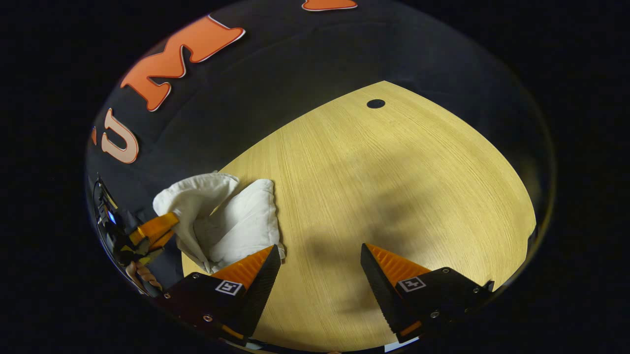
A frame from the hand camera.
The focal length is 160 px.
For this photo, is the spot at pixel <277, 138> or the spot at pixel <443, 201> closer to the camera?
The spot at pixel <443, 201>.

in the picture how much farther away the spot at pixel <321, 182> is than the spot at pixel <334, 232>
[centimetres] Roughly is fine. Don't use digits.
Seven centimetres.

How far does the spot at pixel <433, 198> lie from the point of view of this shot, in centimetres? Roughly is fine. Don't use digits.
Nineteen centimetres.

